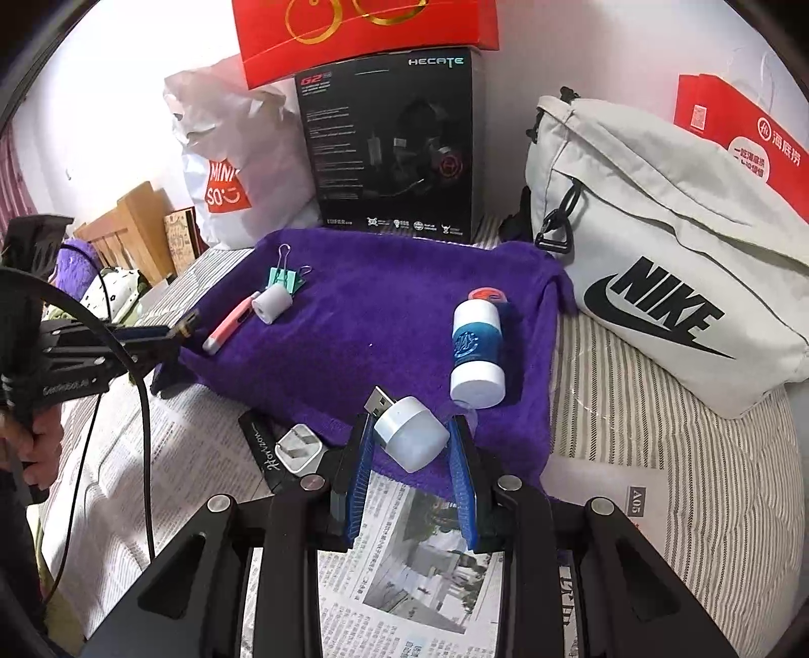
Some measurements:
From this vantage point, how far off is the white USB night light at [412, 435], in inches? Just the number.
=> 4.3
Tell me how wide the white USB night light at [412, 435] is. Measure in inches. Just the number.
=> 0.9
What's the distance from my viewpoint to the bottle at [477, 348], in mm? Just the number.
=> 198
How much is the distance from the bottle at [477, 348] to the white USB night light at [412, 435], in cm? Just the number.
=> 10.3
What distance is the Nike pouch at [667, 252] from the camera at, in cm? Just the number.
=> 16.4
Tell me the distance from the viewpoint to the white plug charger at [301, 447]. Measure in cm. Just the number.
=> 17.2
